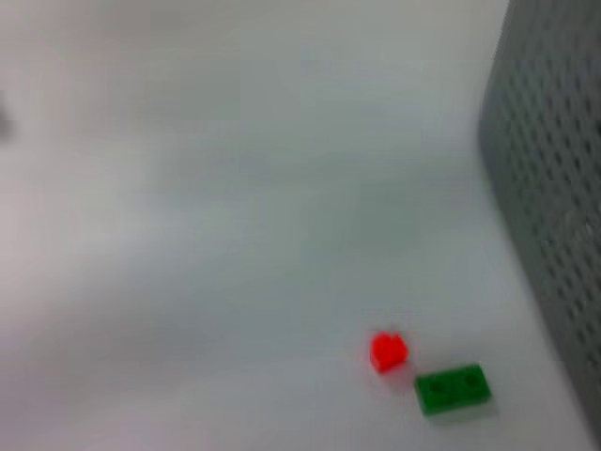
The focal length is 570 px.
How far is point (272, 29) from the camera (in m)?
0.410
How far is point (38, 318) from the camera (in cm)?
31.4
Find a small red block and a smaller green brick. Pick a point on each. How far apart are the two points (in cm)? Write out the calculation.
Small red block: at (389, 351), depth ≈ 28.1 cm
Smaller green brick: at (454, 389), depth ≈ 27.4 cm
Difference in the image plane ≈ 3.4 cm
Depth difference = 28.1 - 27.4 = 0.7 cm
Total distance = √(difference in the image plane² + depth difference²) = √(3.4² + 0.7²) = 3.5 cm
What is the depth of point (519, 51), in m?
0.254
